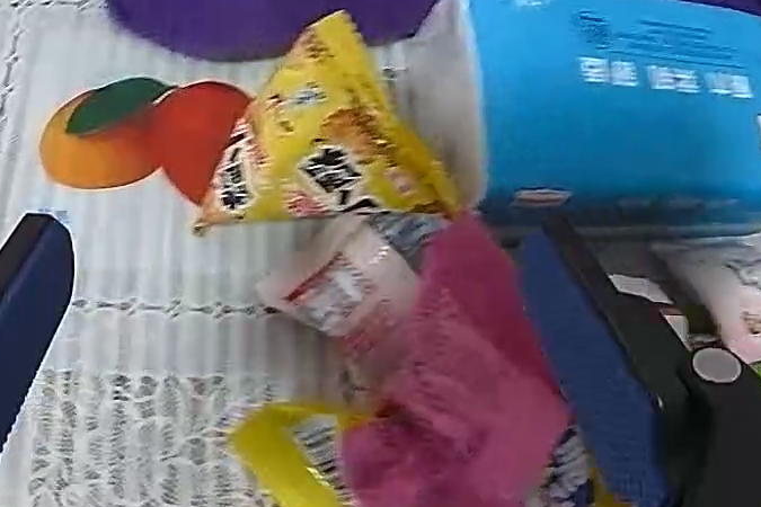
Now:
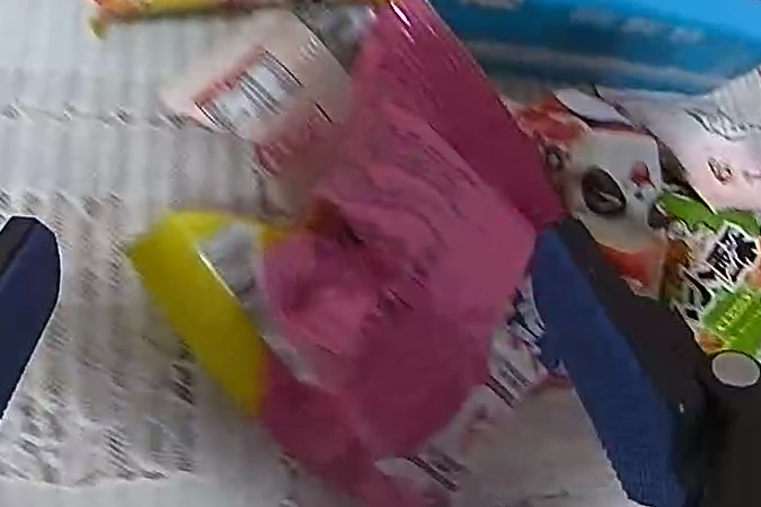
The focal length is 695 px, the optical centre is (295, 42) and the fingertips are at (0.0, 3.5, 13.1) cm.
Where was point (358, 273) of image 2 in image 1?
[416, 456]
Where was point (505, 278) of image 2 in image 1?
[538, 454]
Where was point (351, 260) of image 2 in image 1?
[411, 445]
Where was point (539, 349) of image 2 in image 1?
[571, 503]
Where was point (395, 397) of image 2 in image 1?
out of view
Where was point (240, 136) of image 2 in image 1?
[324, 330]
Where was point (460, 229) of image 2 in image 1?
[499, 421]
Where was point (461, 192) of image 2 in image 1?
[501, 388]
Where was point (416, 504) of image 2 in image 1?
out of view
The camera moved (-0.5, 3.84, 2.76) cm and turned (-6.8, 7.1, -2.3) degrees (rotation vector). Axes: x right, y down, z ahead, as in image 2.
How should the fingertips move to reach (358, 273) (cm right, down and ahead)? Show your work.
Same point in image 1: (416, 456)
Lens distortion: too large to triangulate
Estimated depth ≈ 12.7 cm
Right of the camera ≈ 1.2 cm
Down from the camera ≈ 4.4 cm
Offset = (right, down, depth) - fingertips = (1.2, 4.4, 12.7) - (0.0, 3.5, 13.1) = (1.2, 0.9, -0.4) cm
Would closing now pinch that exact spot? yes
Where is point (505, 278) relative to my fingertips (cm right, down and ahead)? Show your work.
Same point in image 1: (538, 454)
Lens distortion: too large to triangulate
Estimated depth ≈ 12.5 cm
Right of the camera ≈ 4.1 cm
Down from the camera ≈ 4.6 cm
Offset = (right, down, depth) - fingertips = (4.1, 4.6, 12.5) - (0.0, 3.5, 13.1) = (4.1, 1.1, -0.6) cm
Would closing now pinch that exact spot? maybe
